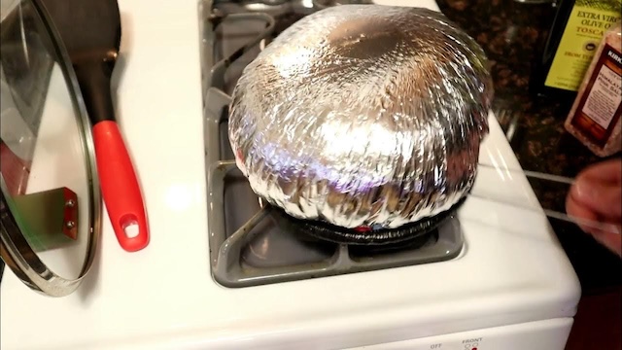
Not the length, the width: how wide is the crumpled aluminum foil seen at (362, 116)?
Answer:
Approx. 0.225 m
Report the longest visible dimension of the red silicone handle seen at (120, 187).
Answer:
Approx. 0.122 m
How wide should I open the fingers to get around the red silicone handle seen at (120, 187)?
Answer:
Approx. 0.033 m
